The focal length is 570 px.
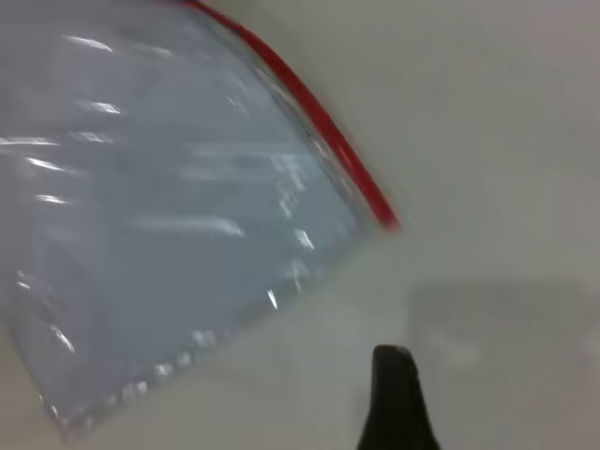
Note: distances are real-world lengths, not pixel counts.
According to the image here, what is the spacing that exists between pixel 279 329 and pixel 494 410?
126mm

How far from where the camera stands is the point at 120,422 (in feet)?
1.114

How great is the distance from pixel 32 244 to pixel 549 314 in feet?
1.026

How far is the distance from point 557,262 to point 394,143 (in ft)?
0.376

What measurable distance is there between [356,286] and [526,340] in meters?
0.098

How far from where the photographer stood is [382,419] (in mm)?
96

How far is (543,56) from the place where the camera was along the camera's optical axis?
1.131 feet

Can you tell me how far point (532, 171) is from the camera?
33.4 centimetres

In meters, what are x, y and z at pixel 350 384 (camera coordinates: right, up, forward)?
(0.031, -0.089, 0.327)

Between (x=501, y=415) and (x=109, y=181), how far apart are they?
27.0cm

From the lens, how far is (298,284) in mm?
339

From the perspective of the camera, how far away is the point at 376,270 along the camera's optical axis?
0.335 metres

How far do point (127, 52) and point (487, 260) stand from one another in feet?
0.856

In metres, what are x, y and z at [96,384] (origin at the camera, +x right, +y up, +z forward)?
(-0.119, -0.093, 0.345)

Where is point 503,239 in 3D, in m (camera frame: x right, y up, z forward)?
(0.120, -0.006, 0.330)

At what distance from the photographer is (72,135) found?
371 mm

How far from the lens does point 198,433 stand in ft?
1.092

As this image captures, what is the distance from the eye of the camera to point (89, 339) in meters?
0.350
